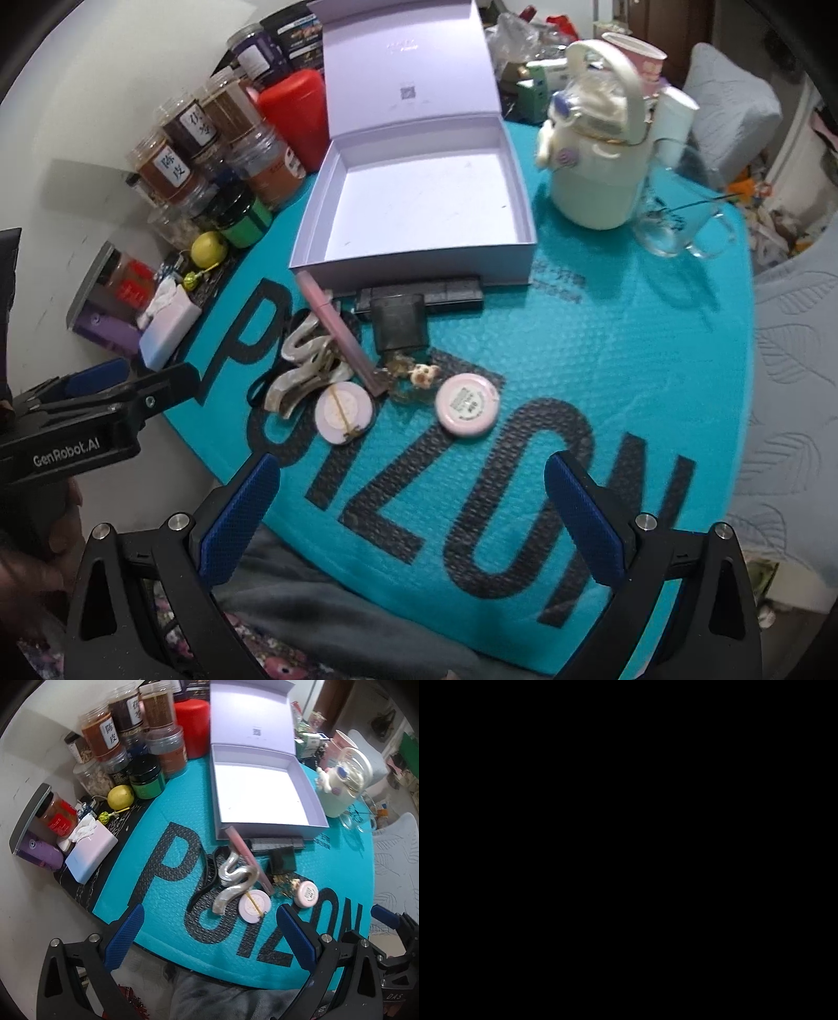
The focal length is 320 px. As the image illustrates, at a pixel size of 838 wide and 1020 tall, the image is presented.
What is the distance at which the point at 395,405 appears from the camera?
10.67 inches

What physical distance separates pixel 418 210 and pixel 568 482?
325 mm

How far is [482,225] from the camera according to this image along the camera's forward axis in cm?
31.1

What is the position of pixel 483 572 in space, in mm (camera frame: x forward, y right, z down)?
(205, 56, 168)

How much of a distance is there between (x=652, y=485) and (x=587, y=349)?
0.13m

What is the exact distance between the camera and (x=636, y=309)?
0.25 meters

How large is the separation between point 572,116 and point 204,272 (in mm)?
496

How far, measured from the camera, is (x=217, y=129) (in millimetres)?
284

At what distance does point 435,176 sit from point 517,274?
18.3 centimetres

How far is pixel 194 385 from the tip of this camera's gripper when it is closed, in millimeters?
114

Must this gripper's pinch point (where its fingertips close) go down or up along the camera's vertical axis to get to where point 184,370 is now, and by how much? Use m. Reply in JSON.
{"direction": "up", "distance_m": 0.030}

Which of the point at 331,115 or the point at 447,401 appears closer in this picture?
the point at 447,401

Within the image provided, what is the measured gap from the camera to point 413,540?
0.745ft

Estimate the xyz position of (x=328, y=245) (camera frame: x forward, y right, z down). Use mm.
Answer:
(348, -97, -129)

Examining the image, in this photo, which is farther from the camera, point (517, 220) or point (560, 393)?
point (517, 220)

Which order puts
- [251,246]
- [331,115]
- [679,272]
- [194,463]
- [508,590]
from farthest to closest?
[194,463], [251,246], [331,115], [679,272], [508,590]

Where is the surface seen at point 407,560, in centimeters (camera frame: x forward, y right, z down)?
(22.1, -0.4, 16.2)

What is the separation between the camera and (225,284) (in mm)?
384

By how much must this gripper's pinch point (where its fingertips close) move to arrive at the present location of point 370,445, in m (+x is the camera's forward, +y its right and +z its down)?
(0.134, -0.037, 0.039)

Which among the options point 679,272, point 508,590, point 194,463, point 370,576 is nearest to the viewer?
point 508,590

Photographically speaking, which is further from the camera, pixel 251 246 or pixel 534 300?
pixel 251 246

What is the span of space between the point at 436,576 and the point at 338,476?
0.391 ft

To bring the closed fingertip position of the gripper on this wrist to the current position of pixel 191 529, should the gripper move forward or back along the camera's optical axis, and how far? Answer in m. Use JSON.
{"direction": "back", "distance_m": 0.068}

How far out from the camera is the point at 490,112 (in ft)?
0.98

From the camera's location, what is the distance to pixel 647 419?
8.55 inches

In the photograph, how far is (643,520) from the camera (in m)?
0.06

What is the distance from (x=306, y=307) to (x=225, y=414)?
150 mm
